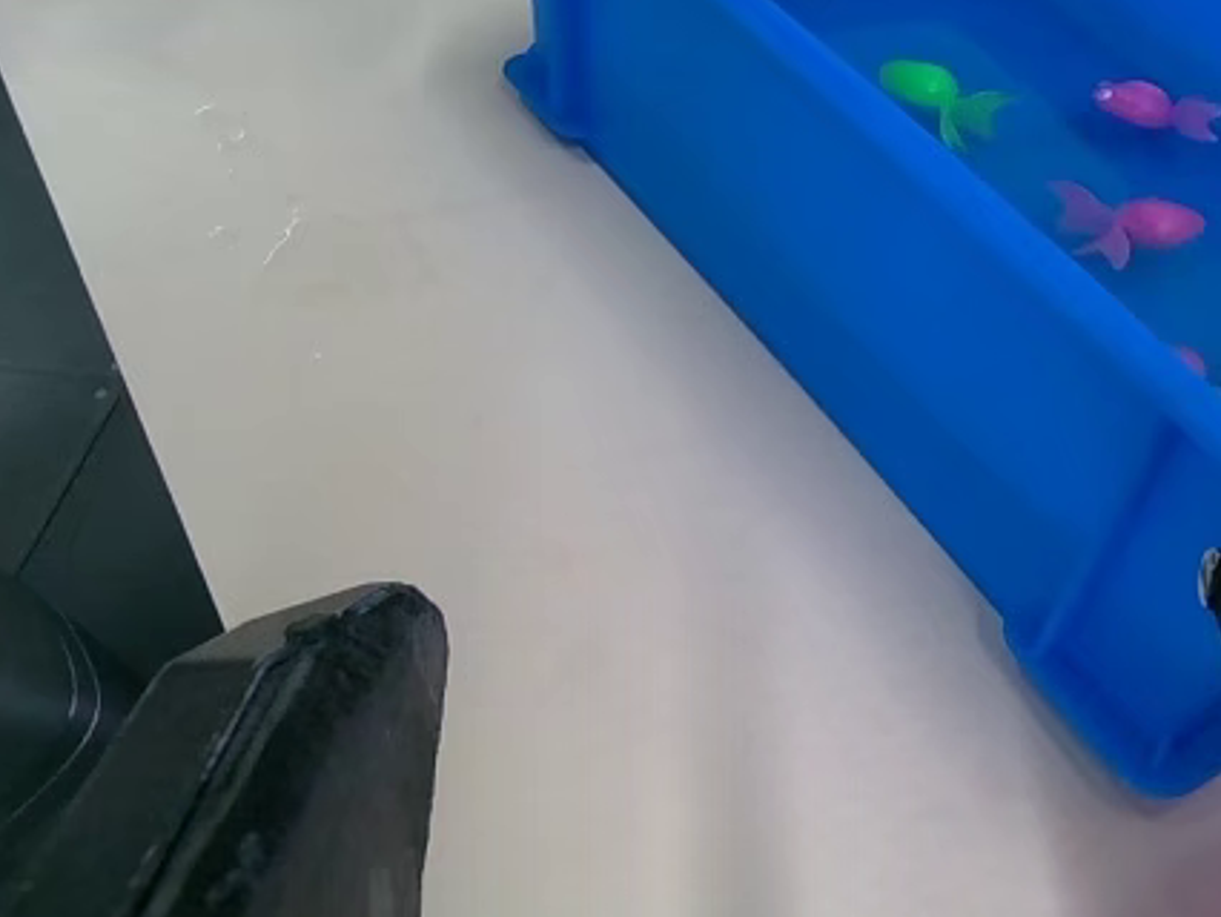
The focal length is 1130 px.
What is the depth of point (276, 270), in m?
0.29
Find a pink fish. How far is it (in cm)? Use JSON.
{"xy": [1136, 101], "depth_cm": 33.3}
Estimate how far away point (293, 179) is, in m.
0.32
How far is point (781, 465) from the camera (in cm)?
26.5
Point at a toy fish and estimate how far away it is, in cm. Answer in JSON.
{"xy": [927, 87], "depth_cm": 33.7}
